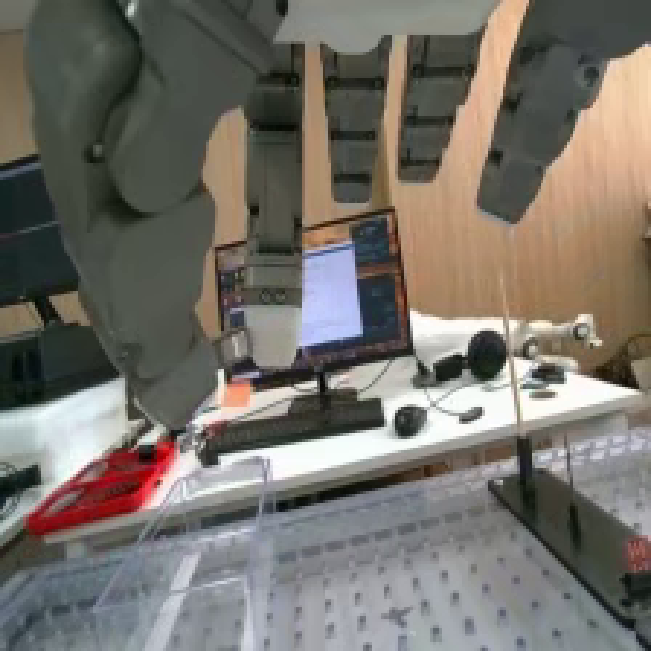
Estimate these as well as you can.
**Depth estimate for point (635, 498), please. Report lengths in cm.**
About 37.3 cm.

**Not the pixel distance, the real one: how far is point (286, 623) from point (65, 571)? Report lengths in cm.**
About 29.2 cm.

**Please verify whether the lens is less than 80 cm from point (588, 512).**
Yep.

**Which has more distance from the camera: point (358, 530) or point (207, 434)?**
Point (207, 434).

